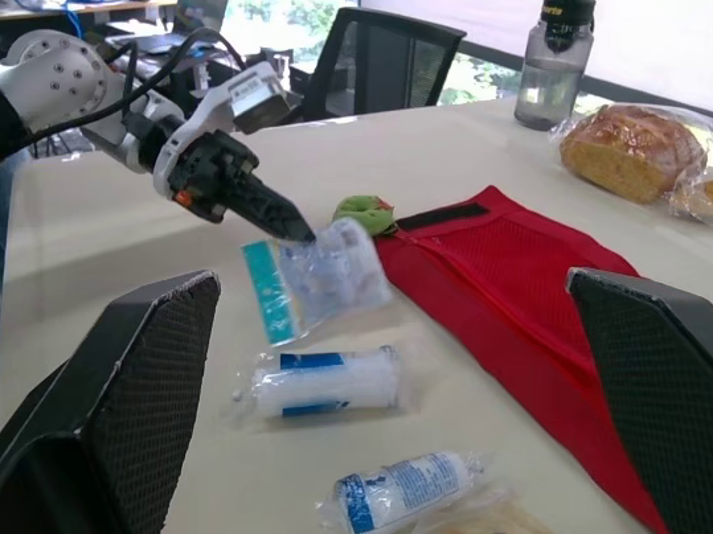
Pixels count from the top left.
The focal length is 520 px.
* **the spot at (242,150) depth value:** 371 millimetres
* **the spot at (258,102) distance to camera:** 366 millimetres
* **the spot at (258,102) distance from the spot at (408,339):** 199 millimetres
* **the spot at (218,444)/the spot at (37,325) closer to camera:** The spot at (218,444)
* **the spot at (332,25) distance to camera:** 1238 millimetres
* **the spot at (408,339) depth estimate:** 365 millimetres
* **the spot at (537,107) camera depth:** 722 millimetres
